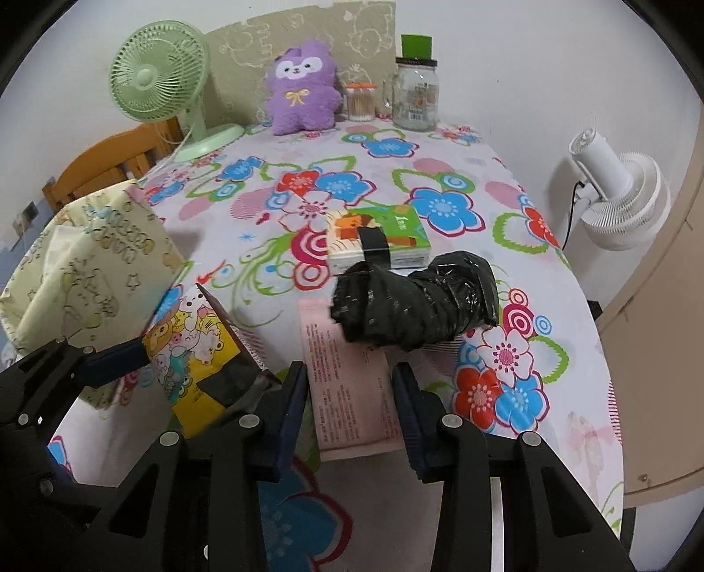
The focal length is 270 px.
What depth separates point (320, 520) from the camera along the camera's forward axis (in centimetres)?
10.1

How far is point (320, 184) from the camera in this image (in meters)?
0.283

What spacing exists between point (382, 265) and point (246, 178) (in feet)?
0.804

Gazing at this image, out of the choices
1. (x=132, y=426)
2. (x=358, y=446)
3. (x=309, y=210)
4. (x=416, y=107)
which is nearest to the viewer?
(x=358, y=446)

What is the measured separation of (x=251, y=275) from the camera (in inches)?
7.94

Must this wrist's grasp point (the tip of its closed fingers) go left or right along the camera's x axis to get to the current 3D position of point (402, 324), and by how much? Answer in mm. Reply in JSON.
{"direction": "right", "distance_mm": 20}

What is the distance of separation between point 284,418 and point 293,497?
0.068 m

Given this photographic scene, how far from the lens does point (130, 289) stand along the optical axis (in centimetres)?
15.4

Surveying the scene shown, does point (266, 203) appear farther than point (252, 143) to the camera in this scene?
No

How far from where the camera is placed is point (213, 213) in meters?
0.268

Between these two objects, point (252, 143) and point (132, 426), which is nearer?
point (132, 426)

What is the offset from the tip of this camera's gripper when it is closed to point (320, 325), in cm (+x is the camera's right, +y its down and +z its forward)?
(-1.6, -2.4, 0.9)

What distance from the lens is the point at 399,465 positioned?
11.7cm

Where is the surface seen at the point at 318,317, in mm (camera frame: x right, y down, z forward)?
(-16, 8, 142)

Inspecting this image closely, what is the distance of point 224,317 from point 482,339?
0.153 metres

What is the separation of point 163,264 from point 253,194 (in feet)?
0.458

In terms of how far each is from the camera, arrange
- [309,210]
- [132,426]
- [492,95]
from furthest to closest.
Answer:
[492,95] → [309,210] → [132,426]

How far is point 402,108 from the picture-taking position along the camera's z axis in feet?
1.229

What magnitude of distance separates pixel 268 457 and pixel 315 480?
67 millimetres

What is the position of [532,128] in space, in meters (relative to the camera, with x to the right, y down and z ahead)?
(0.436, -0.414, 0.437)

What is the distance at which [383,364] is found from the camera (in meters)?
0.121

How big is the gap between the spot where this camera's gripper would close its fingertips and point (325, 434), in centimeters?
3.5

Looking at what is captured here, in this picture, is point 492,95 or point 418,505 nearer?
point 418,505

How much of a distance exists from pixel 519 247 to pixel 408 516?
0.741 feet

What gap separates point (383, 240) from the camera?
177 millimetres

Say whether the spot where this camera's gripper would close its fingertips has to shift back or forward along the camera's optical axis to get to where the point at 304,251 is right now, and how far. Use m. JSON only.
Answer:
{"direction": "forward", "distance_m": 0.084}

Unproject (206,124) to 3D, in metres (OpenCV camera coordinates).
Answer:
(-0.369, -0.456, 0.515)
